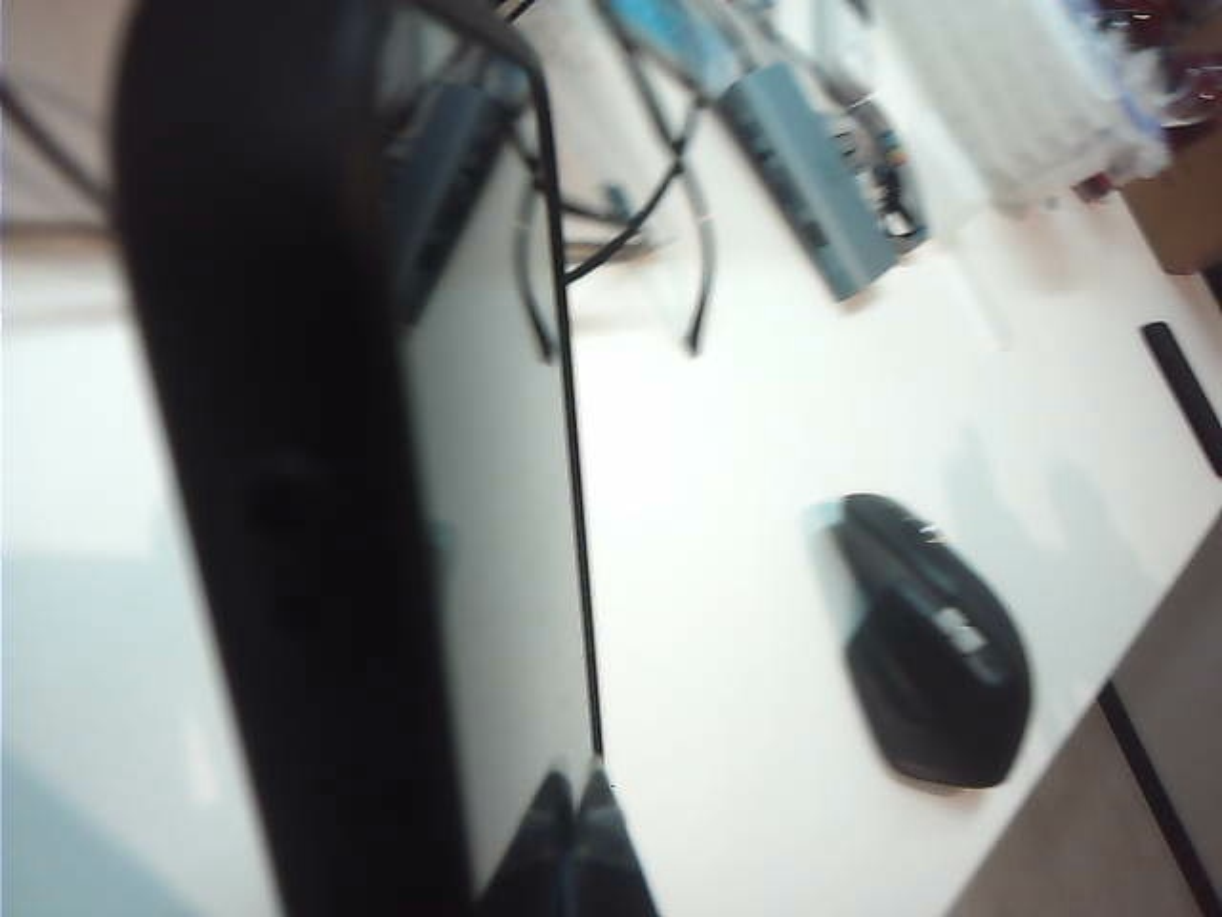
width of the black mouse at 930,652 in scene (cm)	6.4
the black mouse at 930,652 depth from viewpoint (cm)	31.8
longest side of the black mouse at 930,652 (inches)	3.9
